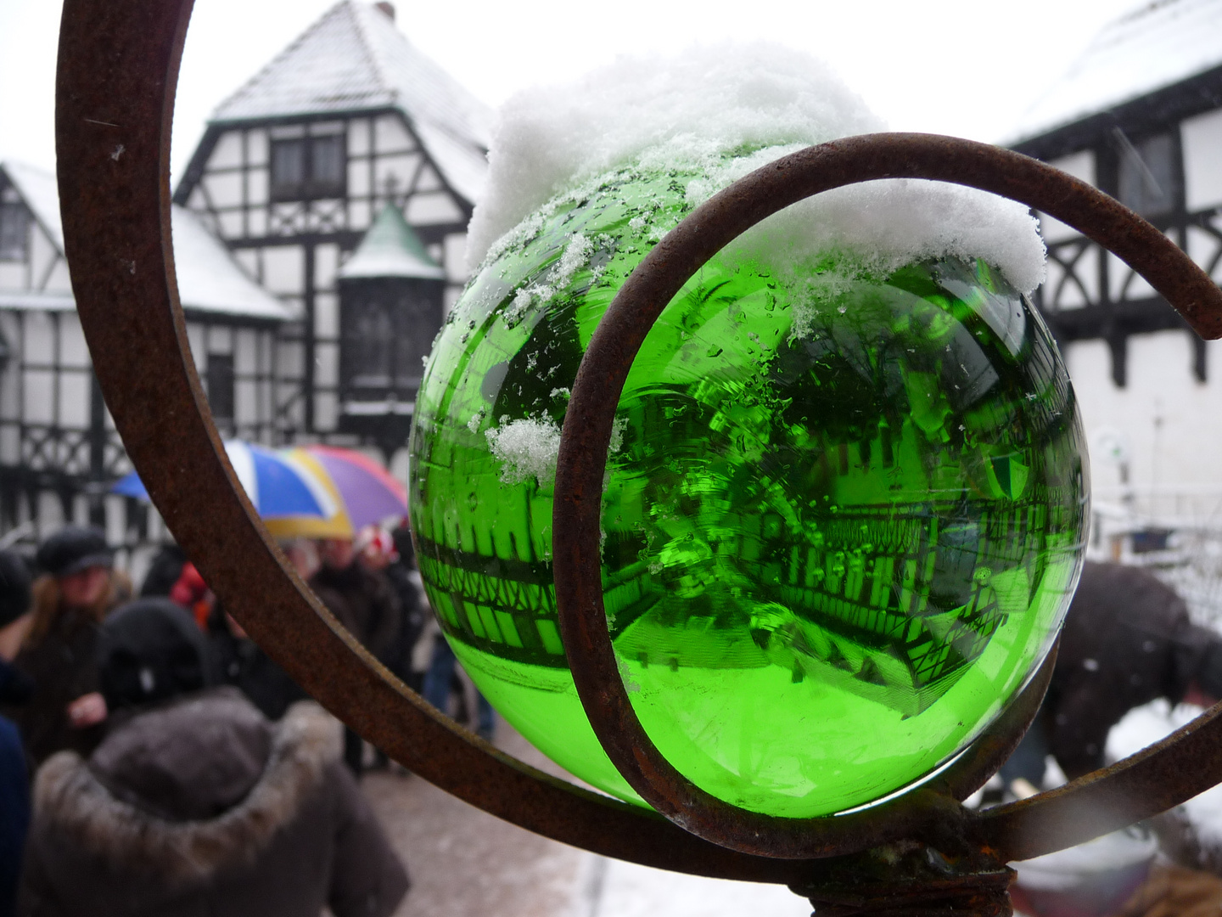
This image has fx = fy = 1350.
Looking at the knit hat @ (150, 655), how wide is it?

About 0.21 m

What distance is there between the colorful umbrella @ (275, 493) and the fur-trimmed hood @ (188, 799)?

About 2.55 m

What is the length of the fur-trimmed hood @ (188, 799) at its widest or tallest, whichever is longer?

About 0.54 m

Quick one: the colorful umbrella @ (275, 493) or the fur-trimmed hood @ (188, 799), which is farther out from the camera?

The colorful umbrella

